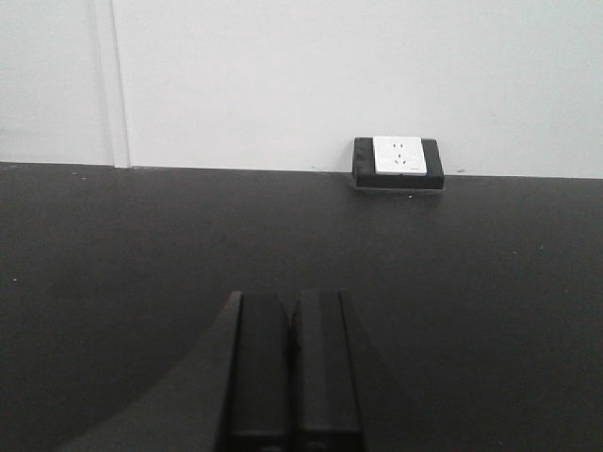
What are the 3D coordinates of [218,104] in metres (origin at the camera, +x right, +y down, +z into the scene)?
(-0.129, -0.179, 0.819)

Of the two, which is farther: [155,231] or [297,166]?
[297,166]

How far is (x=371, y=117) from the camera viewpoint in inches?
32.04

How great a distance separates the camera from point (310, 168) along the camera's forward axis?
0.854 m

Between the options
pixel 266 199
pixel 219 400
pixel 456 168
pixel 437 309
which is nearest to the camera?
pixel 219 400

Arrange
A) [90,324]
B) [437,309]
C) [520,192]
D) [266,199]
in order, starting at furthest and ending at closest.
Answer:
[520,192] → [266,199] → [437,309] → [90,324]

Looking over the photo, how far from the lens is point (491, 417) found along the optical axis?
1.062ft

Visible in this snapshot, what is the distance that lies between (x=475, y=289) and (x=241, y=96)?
1.681 feet

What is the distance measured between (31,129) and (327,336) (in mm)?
912

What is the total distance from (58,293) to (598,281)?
22.26 inches

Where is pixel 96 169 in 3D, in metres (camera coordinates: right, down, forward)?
(-0.352, -0.067, 0.843)

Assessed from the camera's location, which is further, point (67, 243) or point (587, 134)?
point (587, 134)

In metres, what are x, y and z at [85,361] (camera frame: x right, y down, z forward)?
(-0.162, 0.123, 0.368)

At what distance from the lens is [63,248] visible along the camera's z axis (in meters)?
0.549

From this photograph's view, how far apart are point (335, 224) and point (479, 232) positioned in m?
0.190

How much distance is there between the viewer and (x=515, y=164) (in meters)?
0.831

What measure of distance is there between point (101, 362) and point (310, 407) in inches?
13.36

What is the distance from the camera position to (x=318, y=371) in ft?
0.282

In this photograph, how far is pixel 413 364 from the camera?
1.225 feet

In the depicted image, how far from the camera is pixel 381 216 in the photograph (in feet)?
2.165

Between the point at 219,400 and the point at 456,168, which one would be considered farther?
the point at 456,168

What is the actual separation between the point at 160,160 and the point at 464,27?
1.871 feet

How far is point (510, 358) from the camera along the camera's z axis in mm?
384
